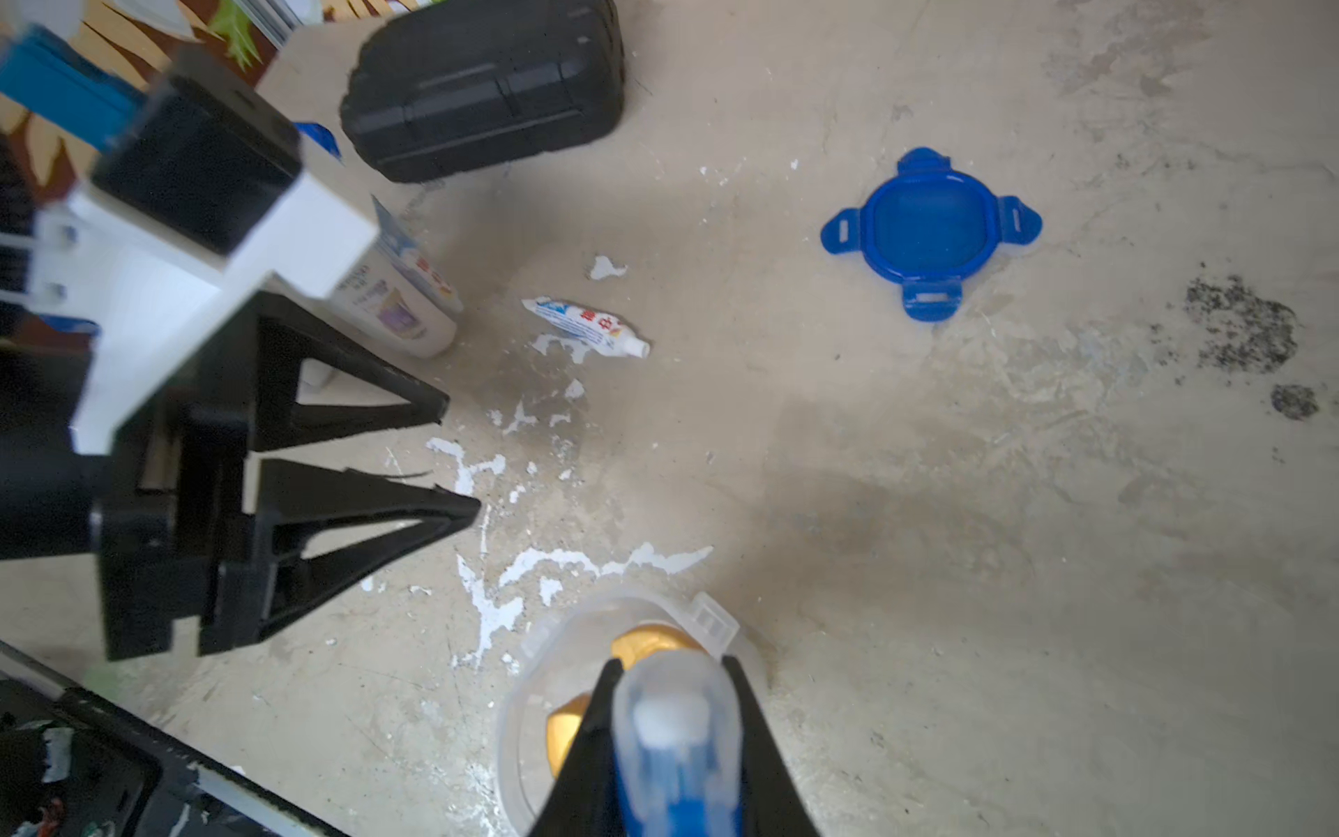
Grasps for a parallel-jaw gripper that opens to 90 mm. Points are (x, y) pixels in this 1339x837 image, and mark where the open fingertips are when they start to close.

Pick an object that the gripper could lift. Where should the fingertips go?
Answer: [[574, 355], [608, 303]]

